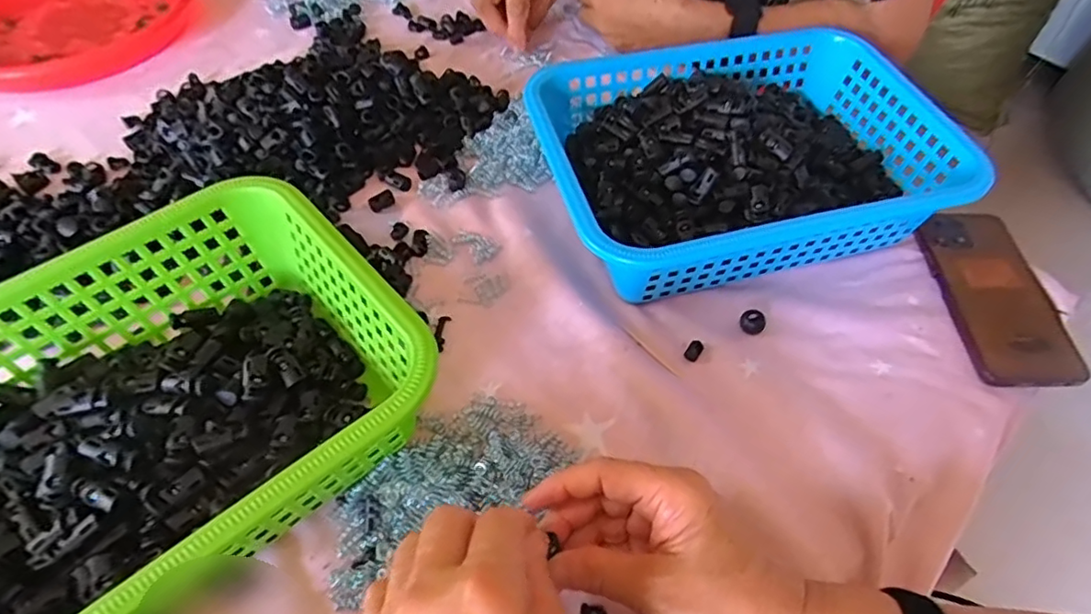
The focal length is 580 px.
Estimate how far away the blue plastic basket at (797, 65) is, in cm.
45.2
